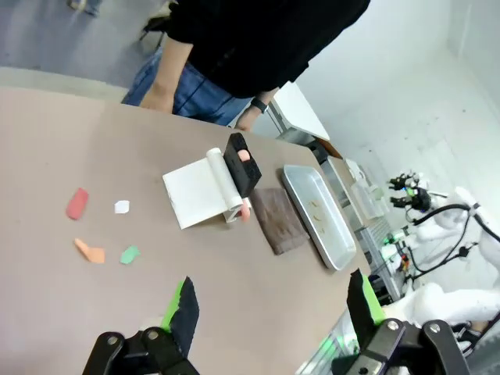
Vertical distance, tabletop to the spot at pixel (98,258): 0 mm
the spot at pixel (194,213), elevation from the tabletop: 27 mm
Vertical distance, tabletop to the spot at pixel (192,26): 153 mm
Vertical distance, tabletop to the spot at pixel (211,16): 197 mm
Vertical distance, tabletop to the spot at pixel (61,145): 0 mm
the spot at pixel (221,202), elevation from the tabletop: 68 mm
